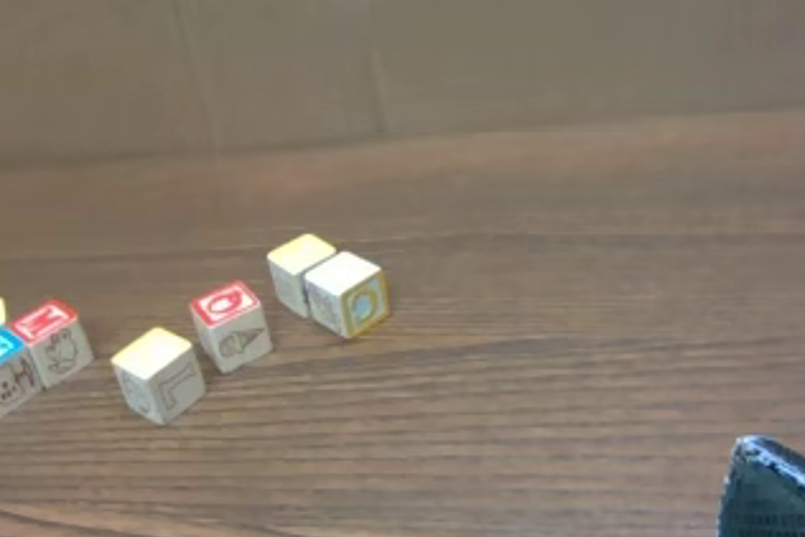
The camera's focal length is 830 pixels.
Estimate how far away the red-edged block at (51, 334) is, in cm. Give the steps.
Physical size ≈ 4.2 cm
Edge pixels: (35, 308), (75, 373)
Size in the image = √((75 − 35)² + (373 − 308)²) = 76 px
Distance from the camera = focal length × physical size ÷ size in the image = 830 × 4.2 ÷ 76 = 45.9 cm
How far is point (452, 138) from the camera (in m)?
0.626
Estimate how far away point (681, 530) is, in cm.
28.9
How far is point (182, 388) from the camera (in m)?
0.397
